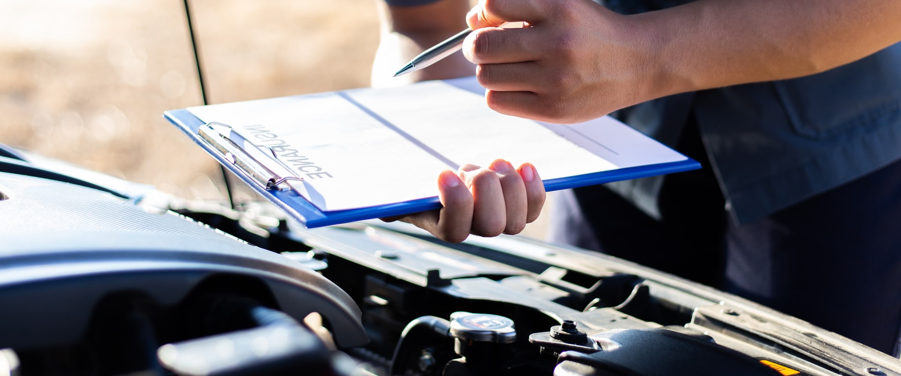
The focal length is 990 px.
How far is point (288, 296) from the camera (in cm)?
44.8
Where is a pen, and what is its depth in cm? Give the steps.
Position in the image: (435, 53)
Opposite edges: (394, 76), (471, 32)
Apparent size = √((471 - 394)² + (76 - 32)²) = 89 px
Actual size ≈ 5.5 cm
Depth = focal length · actual size / apparent size = 990 · 5.5 / 89 = 61.2 cm
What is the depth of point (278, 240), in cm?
72.9
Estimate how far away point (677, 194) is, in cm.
81.8
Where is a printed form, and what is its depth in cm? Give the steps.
Position in the image: (416, 139)
Opposite edges: (192, 110), (682, 157)
Apparent size = √((682 - 192)² + (157 - 110)²) = 492 px
Actual size ≈ 30.0 cm
Depth = focal length · actual size / apparent size = 990 · 30.0 / 492 = 60.4 cm
